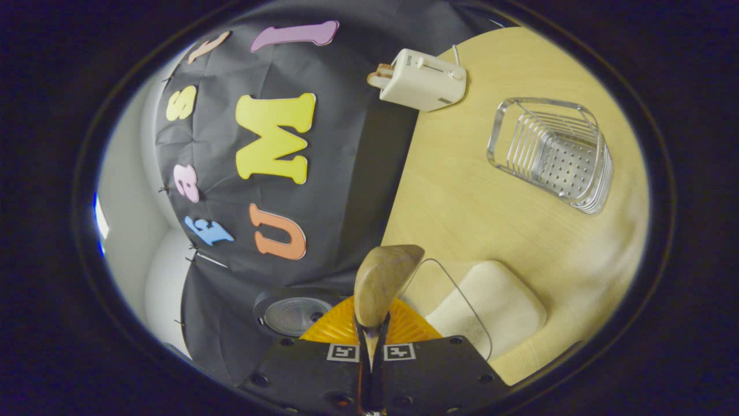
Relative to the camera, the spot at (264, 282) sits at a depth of 1.076 m.
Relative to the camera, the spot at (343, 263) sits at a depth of 1.013 m.
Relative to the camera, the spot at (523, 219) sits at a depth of 0.206 m.
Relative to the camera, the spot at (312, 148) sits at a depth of 0.583 m.
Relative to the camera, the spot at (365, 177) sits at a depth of 0.680 m.
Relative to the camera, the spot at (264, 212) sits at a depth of 0.768 m.
